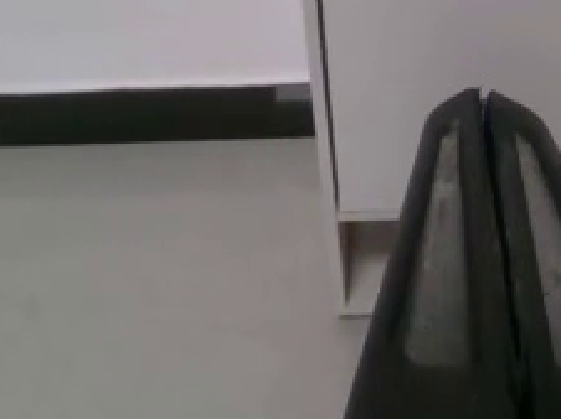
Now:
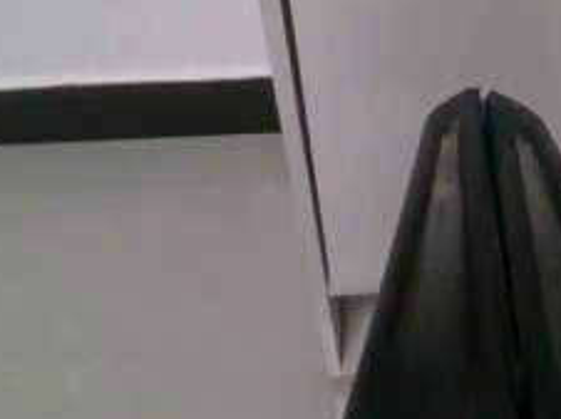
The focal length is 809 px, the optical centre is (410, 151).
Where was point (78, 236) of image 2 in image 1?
[125, 213]
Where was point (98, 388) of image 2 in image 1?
[143, 325]
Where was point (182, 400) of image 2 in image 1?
[214, 335]
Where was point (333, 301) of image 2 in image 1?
[345, 231]
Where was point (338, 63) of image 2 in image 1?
[359, 2]
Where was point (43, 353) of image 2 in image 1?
[96, 299]
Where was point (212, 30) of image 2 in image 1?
[245, 42]
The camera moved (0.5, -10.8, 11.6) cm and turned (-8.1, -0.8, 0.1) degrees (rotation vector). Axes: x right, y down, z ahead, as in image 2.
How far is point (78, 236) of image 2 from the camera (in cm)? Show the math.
Match in image 1: (125, 213)
Lens distortion: small
Without the rotation = (125, 213) rotated by (8.1, 0.8, -0.1) degrees = (138, 99)
Shift in y = 99 − 236 = -137 px
Pixels from centre = 99 − 151 = -52 px
Depth = (focal length × move down − pixels from centre × move ahead) ÷ shift = (809 × (-10.8) − (-52) × 11.6) ÷ (-137) = (-8737.2 − (-603.2)) ÷ (-137) = -8134 ÷ (-137) = 59.4 cm
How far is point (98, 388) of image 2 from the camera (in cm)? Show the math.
Match in image 1: (143, 325)
Lens distortion: small
Without the rotation = (143, 325) rotated by (8.1, 0.8, -0.1) degrees = (161, 208)
Shift in y = 208 − 388 = -180 px
Pixels from centre = 208 − 151 = 57 px
Depth = (focal length × move down − pixels from centre × move ahead) ÷ shift = (809 × (-10.8) − 57 × 11.6) ÷ (-180) = (-8737.2 − 661.2) ÷ (-180) = -9398.4 ÷ (-180) = 52.2 cm
